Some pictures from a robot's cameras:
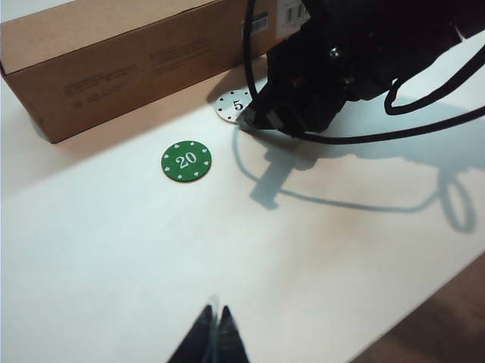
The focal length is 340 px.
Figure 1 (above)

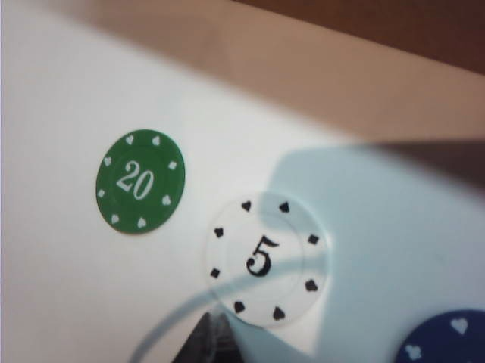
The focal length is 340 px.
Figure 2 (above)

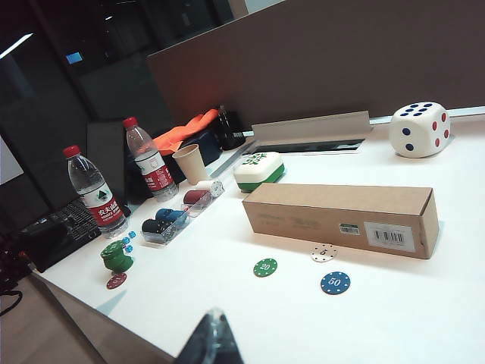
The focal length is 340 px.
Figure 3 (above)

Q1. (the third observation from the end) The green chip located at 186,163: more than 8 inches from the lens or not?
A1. yep

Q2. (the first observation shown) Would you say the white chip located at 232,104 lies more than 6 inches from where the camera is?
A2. yep

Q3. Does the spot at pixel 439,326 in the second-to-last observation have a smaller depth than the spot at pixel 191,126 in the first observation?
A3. yep

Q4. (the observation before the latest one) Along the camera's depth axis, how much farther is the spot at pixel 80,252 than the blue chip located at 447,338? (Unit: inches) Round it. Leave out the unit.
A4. 2

